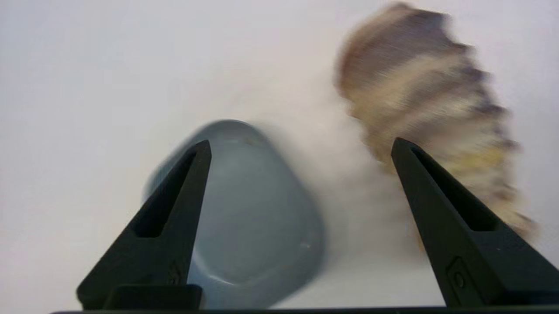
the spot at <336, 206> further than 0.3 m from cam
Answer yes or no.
No.
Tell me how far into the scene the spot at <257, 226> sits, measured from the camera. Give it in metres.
0.222
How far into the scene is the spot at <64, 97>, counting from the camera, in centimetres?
29.3
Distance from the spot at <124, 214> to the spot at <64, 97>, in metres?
0.142
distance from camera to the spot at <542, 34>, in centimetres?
15.8
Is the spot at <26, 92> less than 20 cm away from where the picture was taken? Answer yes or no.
No.
